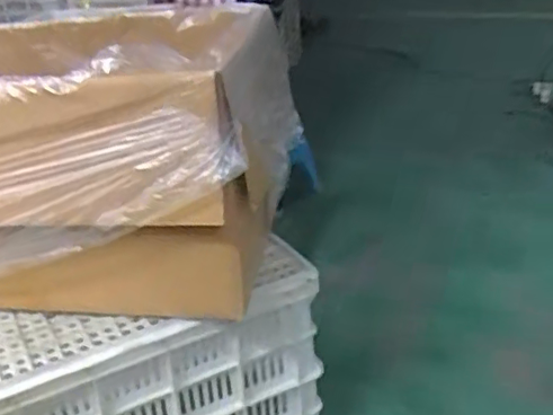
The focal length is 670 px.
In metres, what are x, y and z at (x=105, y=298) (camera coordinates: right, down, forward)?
(-0.255, 0.136, 0.977)

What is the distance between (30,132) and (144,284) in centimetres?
27.2

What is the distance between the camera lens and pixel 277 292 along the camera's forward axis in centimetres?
106.4

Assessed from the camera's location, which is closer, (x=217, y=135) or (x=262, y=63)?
(x=217, y=135)

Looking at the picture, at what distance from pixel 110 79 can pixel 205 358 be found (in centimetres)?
47.4

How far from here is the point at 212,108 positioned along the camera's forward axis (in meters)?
0.793

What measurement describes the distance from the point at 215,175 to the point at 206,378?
400 millimetres

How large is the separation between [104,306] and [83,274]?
0.188 feet

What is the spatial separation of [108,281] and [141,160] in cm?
23.3

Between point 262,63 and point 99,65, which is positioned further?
point 262,63

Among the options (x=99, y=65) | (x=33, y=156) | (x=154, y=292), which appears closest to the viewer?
(x=99, y=65)

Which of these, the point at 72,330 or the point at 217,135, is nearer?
the point at 217,135

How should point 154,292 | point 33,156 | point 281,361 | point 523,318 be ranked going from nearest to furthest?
point 33,156 → point 154,292 → point 281,361 → point 523,318

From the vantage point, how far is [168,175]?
820mm

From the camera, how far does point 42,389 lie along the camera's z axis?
36.16 inches

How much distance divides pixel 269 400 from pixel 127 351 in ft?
1.000

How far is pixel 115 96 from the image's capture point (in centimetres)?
80.1

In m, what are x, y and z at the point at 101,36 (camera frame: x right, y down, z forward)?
(-0.305, -0.299, 1.133)

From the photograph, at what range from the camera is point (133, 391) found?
3.258ft

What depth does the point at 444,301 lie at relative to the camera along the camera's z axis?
170.7cm

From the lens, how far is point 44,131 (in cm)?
83.0

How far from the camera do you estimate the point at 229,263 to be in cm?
90.5

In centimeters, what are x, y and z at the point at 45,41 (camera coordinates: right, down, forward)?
(-42.3, -30.5, 117.9)
